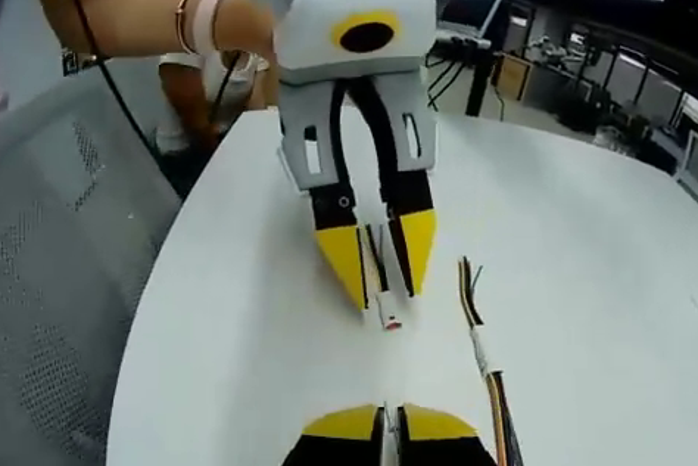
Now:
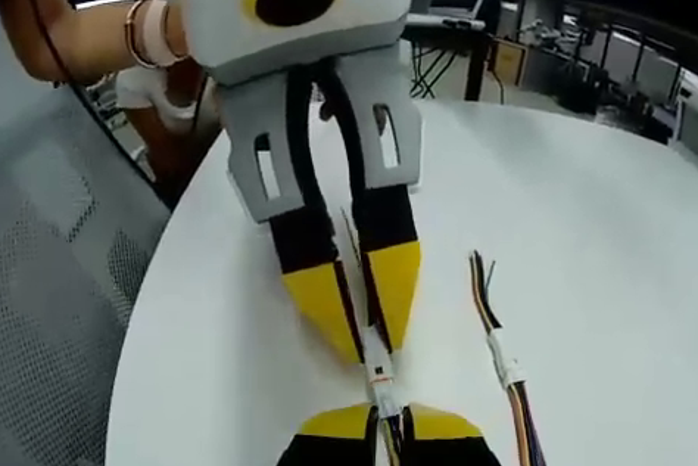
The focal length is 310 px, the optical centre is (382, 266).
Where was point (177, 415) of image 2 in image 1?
[182, 386]
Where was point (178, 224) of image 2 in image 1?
[189, 212]
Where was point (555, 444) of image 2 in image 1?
[530, 432]
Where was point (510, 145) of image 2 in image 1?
[505, 160]
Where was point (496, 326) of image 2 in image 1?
[479, 323]
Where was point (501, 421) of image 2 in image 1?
[480, 406]
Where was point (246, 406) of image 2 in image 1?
[249, 380]
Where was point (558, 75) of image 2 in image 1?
[561, 93]
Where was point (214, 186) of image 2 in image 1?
[224, 178]
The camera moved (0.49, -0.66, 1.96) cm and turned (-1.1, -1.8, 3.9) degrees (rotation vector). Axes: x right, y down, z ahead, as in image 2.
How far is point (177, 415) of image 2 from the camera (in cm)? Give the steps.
Match in image 1: (182, 386)
Lens distortion: too large to triangulate
Depth by eye: about 12.3 cm
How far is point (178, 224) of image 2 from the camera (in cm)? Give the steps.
Match in image 1: (189, 212)
Lens distortion: too large to triangulate
Depth by eye: about 22.7 cm
